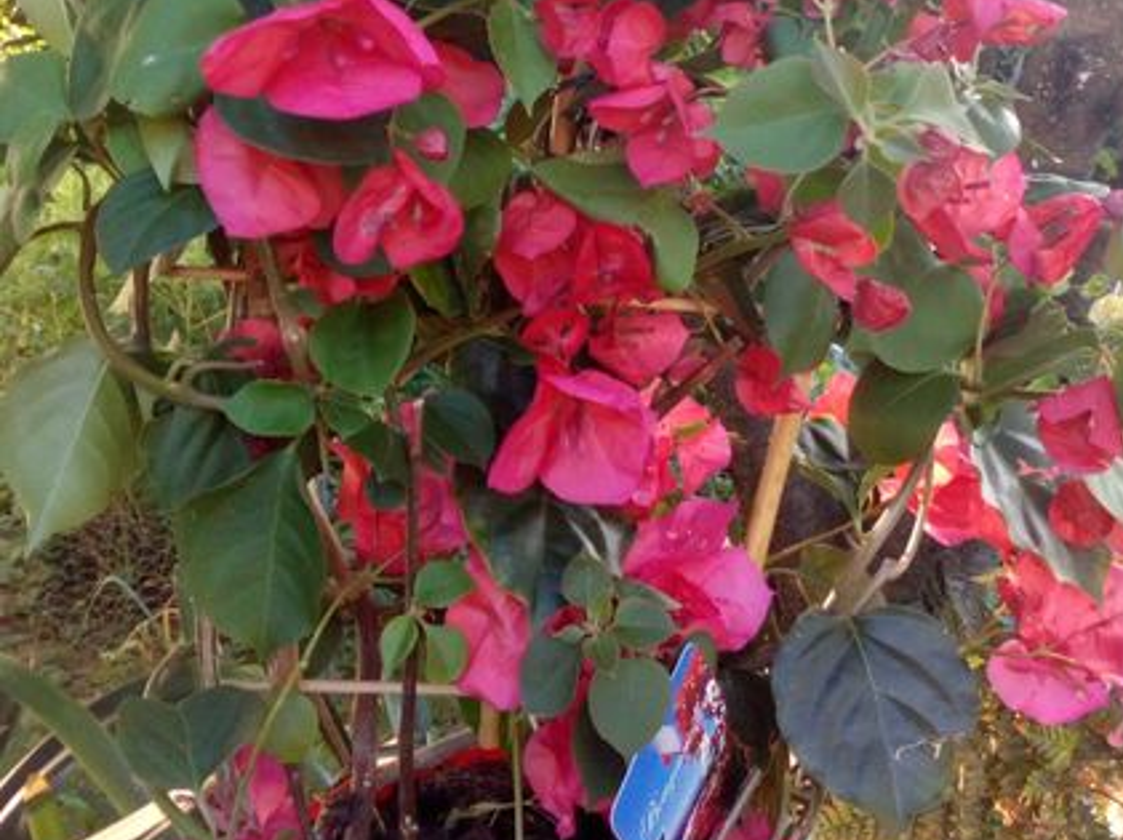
**Tell me the width of the green leaf @ x=876, y=708 in the real world.**
~6.8 centimetres

**How far away from the viewer does the plastic plant tag sit?**
~81.8 centimetres

